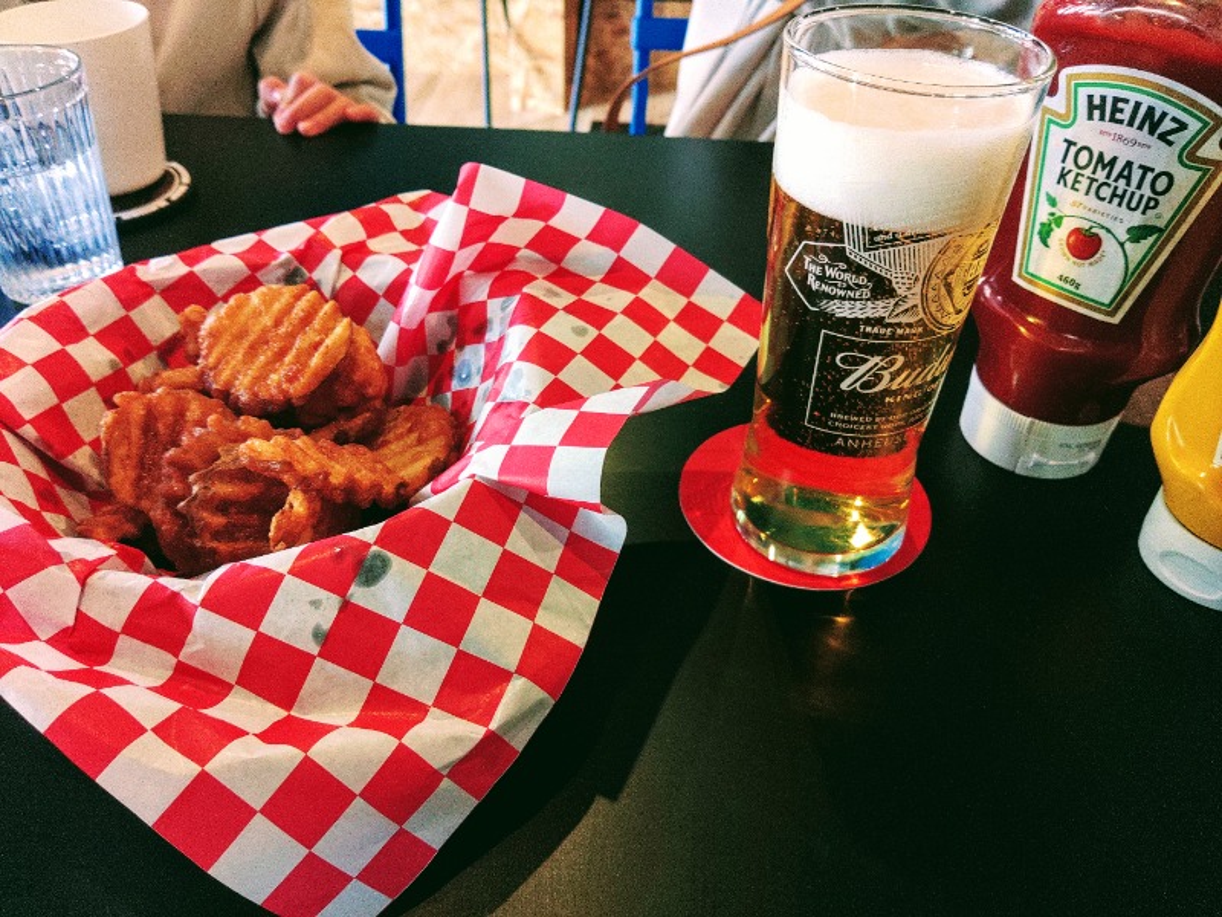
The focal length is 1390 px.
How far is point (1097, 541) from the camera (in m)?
0.535
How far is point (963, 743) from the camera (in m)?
0.458
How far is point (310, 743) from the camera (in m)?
0.423
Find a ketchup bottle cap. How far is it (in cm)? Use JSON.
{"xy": [1028, 437], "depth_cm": 55.6}
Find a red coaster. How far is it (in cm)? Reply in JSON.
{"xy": [737, 549], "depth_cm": 52.4}
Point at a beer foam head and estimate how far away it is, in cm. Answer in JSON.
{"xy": [901, 138], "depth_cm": 43.2}
